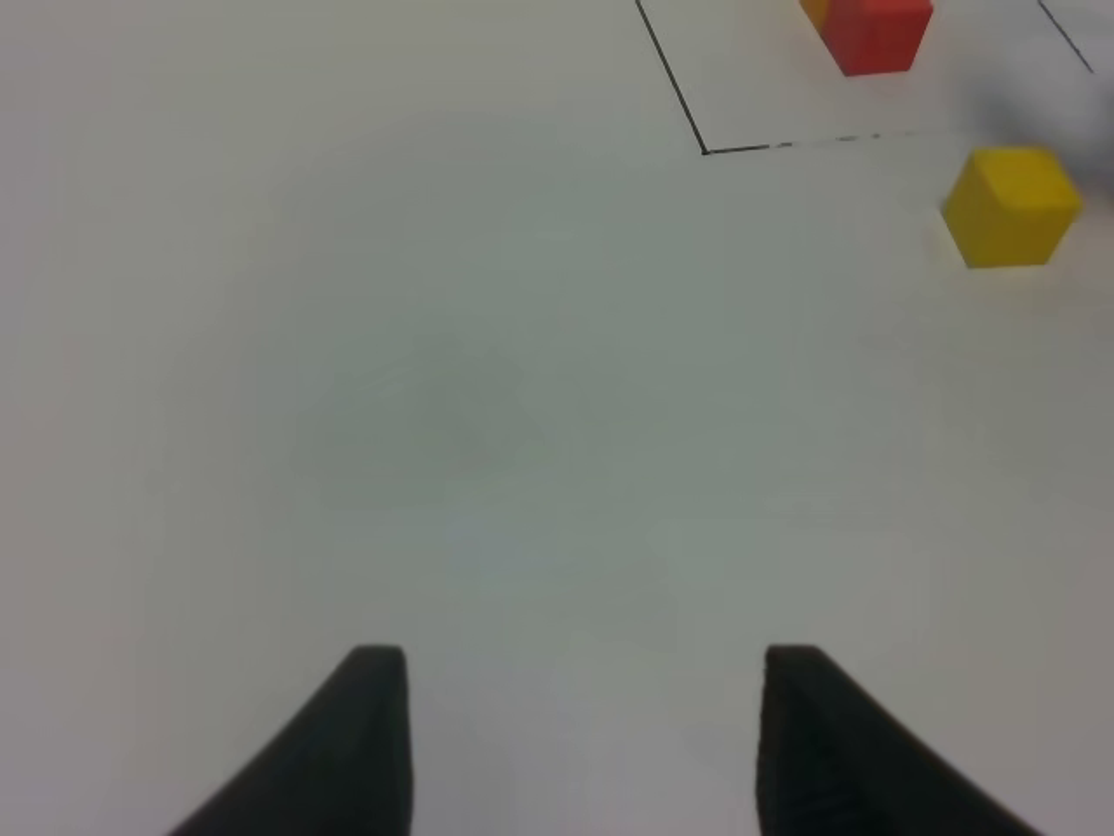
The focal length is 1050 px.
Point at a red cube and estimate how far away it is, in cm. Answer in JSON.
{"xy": [872, 35], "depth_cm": 57.8}
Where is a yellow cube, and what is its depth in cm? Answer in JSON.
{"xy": [1012, 208], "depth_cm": 47.4}
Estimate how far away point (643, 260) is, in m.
0.489
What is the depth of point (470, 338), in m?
0.451
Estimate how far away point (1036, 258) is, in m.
0.501
